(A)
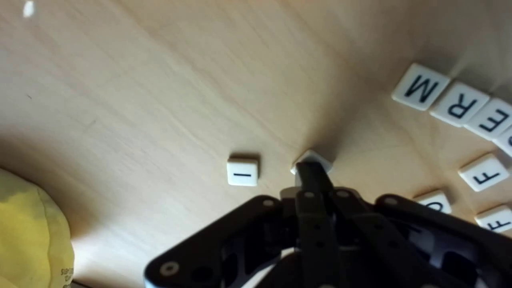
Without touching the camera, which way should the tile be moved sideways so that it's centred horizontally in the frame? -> Left.
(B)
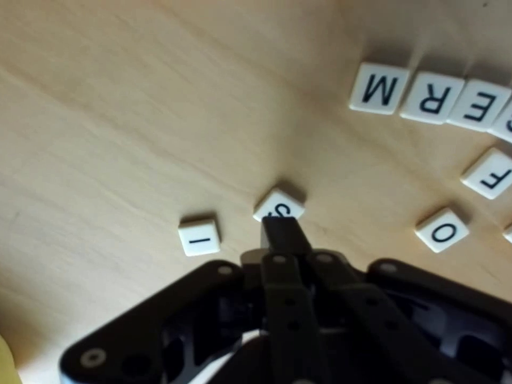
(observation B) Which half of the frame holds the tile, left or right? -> Right.
